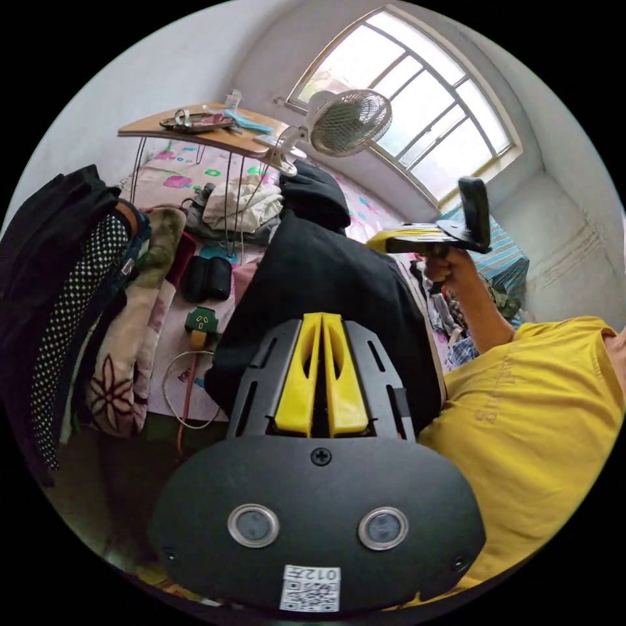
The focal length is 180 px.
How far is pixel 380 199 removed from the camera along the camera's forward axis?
6.624 feet

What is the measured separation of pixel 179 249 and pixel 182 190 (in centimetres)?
46.9

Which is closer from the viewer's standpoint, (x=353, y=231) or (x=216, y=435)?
(x=216, y=435)

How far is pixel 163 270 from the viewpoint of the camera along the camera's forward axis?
0.339 m

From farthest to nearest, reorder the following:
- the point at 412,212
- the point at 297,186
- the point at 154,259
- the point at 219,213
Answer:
1. the point at 412,212
2. the point at 297,186
3. the point at 219,213
4. the point at 154,259

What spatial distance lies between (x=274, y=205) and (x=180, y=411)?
0.818m

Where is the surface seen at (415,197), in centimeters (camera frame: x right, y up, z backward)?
(134.8, 161.8, -193.5)

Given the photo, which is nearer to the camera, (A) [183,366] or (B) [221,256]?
(A) [183,366]

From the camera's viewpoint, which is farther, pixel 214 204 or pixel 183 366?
pixel 214 204

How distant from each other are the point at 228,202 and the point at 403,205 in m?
2.450

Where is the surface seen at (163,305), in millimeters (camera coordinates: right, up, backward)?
(-393, 34, -384)

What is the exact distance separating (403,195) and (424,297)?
1.583 m

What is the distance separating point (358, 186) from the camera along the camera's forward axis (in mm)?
1861

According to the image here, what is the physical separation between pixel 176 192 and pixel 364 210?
1510mm

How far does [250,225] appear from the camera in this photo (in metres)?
0.597

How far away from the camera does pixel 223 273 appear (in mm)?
539

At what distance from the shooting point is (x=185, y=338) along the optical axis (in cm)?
42.6

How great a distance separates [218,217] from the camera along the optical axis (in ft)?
1.852

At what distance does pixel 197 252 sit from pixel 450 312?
5.813 ft

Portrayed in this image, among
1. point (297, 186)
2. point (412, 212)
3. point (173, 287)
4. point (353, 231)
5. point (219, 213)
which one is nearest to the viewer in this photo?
point (173, 287)

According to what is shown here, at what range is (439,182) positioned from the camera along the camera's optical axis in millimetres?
1839

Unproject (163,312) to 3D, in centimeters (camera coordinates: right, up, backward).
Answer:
(-39.2, 1.7, -38.1)

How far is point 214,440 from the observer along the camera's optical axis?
14.13 inches
